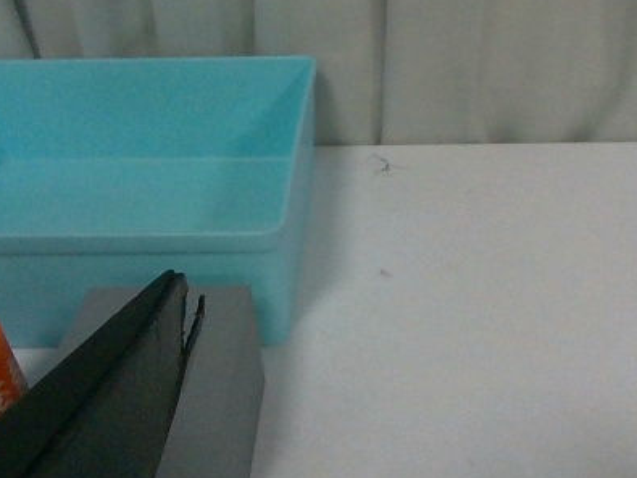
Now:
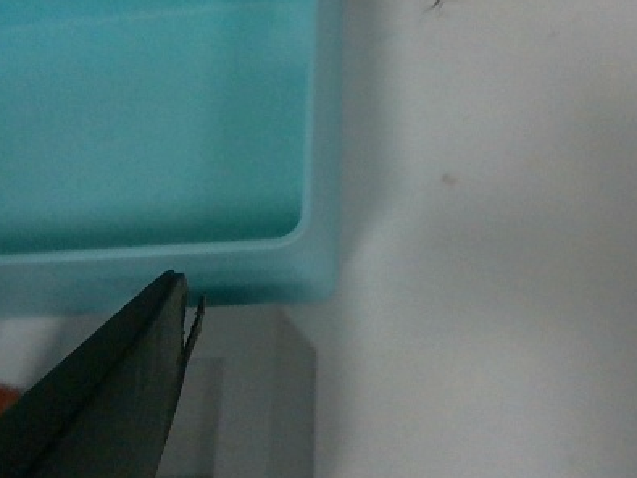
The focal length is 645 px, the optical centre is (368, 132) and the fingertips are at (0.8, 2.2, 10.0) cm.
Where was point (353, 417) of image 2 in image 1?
[290, 427]
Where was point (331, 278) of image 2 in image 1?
[286, 317]
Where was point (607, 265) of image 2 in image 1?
[503, 332]
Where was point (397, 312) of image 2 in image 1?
[335, 356]
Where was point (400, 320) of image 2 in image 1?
[337, 362]
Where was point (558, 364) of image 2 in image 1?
[461, 395]
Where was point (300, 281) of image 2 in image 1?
[265, 297]
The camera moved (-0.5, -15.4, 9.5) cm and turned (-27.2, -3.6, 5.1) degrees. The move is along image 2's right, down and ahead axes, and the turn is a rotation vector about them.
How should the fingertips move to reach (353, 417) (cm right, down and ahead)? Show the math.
Match in image 1: (290, 427)
Lens distortion: small
Corrected for the turn = (290, 427) rotated by (27.2, 3.6, -5.1) degrees = (348, 106)
Shift in y = 106 − 417 = -311 px
Pixels from centre = 106 − 132 = -26 px
Depth = (focal length × move down − pixels from centre × move ahead) / shift = (645 × (-15.4) − (-26) × 9.5) / (-311) = (-9933 − (-247)) / (-311) = -9686 / (-311) = 31.1 cm
Right of the camera ≈ -0.7 cm
Down from the camera ≈ 13.9 cm
From the fingertips = (right, down, depth) − fingertips = (-0.7, 13.9, 31.1) − (0.8, 2.2, 10.0) = (-1.5, 11.7, 21.1) cm
Between the fingers? no
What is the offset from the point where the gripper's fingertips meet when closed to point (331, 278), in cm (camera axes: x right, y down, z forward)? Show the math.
Match in image 1: (286, 317)
Lens distortion: small
Corrected for the turn = (286, 317) rotated by (27.2, 3.6, -5.1) degrees = (332, 9)
Shift in y = 9 − 278 = -269 px
Pixels from centre = 9 − 132 = -123 px
Depth = (focal length × move down − pixels from centre × move ahead) / shift = (645 × (-15.4) − (-123) × 9.5) / (-269) = (-9933 − (-1168.5)) / (-269) = -8764.5 / (-269) = 32.6 cm
Right of the camera = (x − centre x) × depth / focal length = (331 − 368) × 32.6 / 645 = -1.9 cm
Down from the camera = (y − centre y) × depth / focal length = (278 − 132) × 32.6 / 645 = 7.4 cm
From the fingertips = (right, down, depth) − fingertips = (-1.9, 7.4, 32.6) − (0.8, 2.2, 10.0) = (-2.7, 5.2, 22.6) cm
Between the fingers? no
